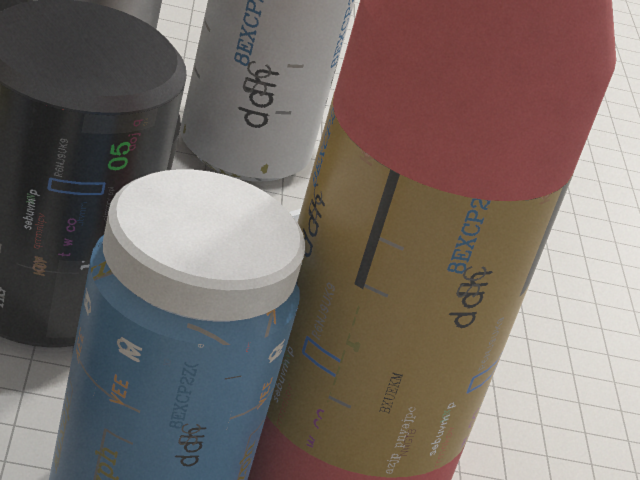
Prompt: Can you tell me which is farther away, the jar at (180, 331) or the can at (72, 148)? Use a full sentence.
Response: In this photo, of the jar at (180, 331) and the can at (72, 148), the more distant one is the can.

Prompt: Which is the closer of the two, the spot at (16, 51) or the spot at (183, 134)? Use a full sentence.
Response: The nearer to the camera, of the spot at (16, 51) and the spot at (183, 134), is the spot at (16, 51).

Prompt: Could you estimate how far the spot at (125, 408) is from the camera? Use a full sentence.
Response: The estimated depth of the spot at (125, 408) from the camera is 44.4cm.

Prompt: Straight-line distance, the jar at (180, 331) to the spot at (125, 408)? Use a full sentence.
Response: Measured point to point, the jar at (180, 331) and the spot at (125, 408) are 3.5cm apart.

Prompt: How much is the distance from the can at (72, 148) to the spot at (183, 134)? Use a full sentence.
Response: Between the can at (72, 148) and the spot at (183, 134), the distance is 18.5cm.

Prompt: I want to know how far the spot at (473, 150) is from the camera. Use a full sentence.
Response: The z-distance from the camera to the spot at (473, 150) is 41.5cm.

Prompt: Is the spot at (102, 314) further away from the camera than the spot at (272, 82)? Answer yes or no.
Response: no

